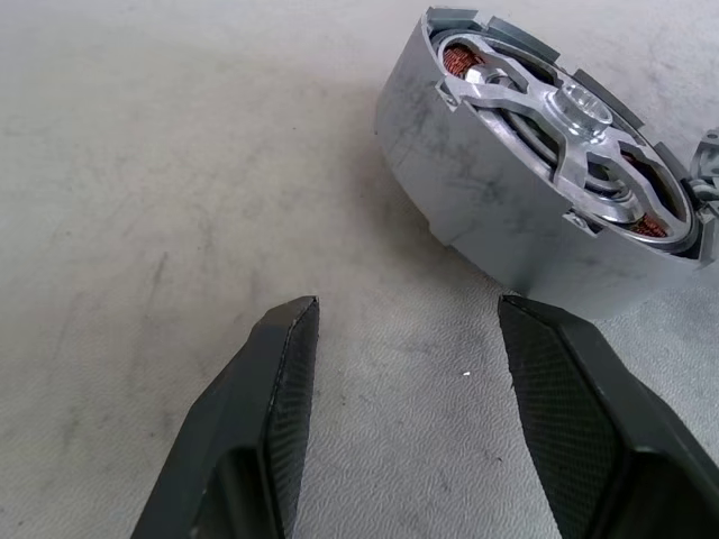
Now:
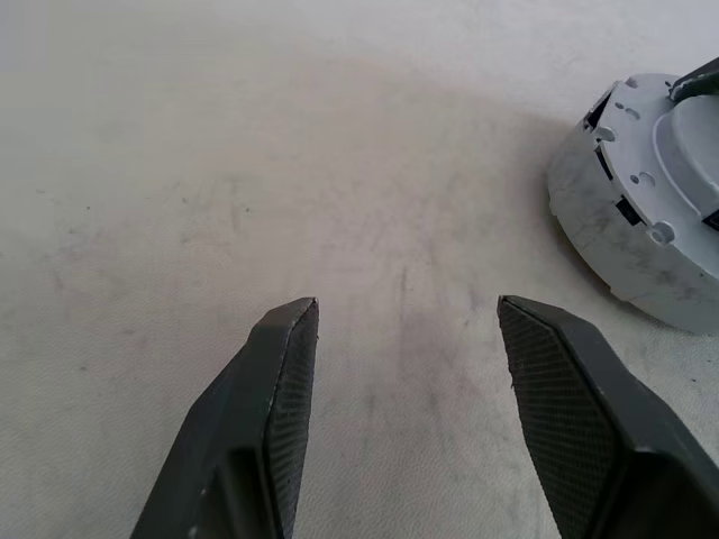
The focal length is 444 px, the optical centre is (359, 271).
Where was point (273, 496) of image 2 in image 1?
on the gripper
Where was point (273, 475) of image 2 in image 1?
on the gripper
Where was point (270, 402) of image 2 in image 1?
on the gripper
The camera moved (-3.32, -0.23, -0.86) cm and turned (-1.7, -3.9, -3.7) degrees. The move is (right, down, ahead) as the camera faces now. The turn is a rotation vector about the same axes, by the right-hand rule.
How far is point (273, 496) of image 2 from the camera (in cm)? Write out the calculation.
Match in image 1: it moves with the camera, so can't triangulate
Depth ≈ 6.3 cm
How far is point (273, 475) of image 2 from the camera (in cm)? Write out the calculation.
Match in image 1: it moves with the camera, so can't triangulate
Depth ≈ 6.2 cm
